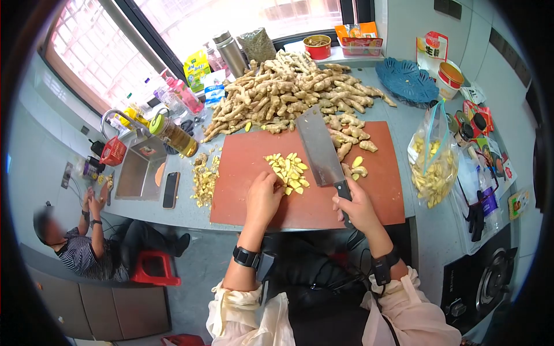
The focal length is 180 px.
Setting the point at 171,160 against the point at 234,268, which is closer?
the point at 234,268

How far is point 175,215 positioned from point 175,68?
0.72m

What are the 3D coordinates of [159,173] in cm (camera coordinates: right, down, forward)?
(-71.1, 2.6, 89.2)

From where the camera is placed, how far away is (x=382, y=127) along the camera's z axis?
0.44 metres

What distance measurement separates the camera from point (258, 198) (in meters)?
0.38

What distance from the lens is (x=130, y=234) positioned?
0.85m

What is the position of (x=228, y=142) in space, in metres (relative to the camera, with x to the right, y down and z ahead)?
(-0.170, -0.092, 0.589)

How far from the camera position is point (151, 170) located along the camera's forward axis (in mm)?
1038

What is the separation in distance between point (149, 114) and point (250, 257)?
1.12 m

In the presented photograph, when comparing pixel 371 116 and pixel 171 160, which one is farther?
pixel 171 160

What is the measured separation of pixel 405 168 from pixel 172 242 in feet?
5.32

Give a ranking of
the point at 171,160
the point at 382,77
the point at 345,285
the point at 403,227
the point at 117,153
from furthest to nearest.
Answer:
the point at 117,153 > the point at 171,160 > the point at 382,77 > the point at 345,285 > the point at 403,227

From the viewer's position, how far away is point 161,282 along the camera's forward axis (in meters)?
1.10

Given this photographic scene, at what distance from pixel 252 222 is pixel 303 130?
0.796 feet

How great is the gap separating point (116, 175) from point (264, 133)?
1182 millimetres

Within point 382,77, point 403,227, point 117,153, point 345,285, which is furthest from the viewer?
point 117,153

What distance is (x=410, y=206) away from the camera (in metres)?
0.35

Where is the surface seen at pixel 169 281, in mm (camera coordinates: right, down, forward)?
(-1043, 1079, 1197)

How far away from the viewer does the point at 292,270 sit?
0.49m

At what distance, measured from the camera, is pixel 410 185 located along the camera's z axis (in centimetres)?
37.3

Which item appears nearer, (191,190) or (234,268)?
(234,268)

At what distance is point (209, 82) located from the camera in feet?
2.32

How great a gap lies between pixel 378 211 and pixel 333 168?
0.512 ft
